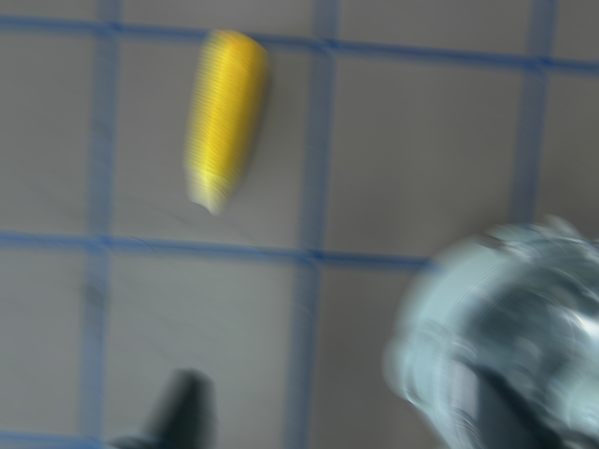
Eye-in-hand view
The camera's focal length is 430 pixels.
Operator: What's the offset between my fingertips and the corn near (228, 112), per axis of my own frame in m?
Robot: left by 0.088, up by 0.143 and forward by 0.302
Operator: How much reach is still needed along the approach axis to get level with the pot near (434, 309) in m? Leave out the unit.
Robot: 0.247
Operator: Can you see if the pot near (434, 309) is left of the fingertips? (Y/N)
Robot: N.
